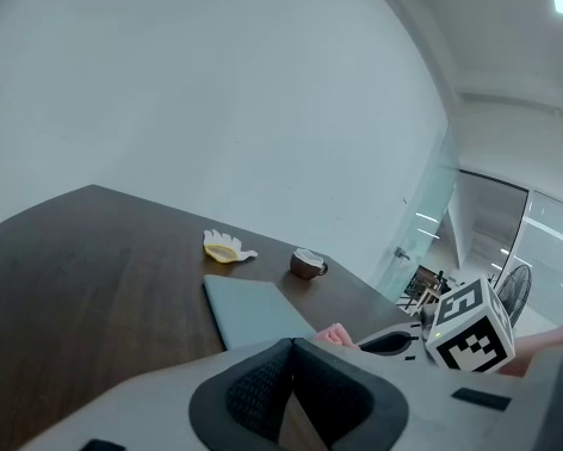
Input: If you measured from the camera, would pixel (415, 111) or the notebook at pixel (254, 308) be closer? Return JSON.
Output: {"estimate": "notebook at pixel (254, 308)"}
Input: What distance separates pixel (406, 278) from the camera (millimeters)? No need to be exact. Return JSON.
Output: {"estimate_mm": 1791}
Input: How far away does pixel (235, 267) sit from the point where this was shot (millimeters)? No need to be exact. Return JSON.
Output: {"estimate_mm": 412}
Input: Where along the depth axis is pixel (251, 90), counting from the camera (millimeters)? No need to be exact. Return JSON.
Output: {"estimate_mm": 656}
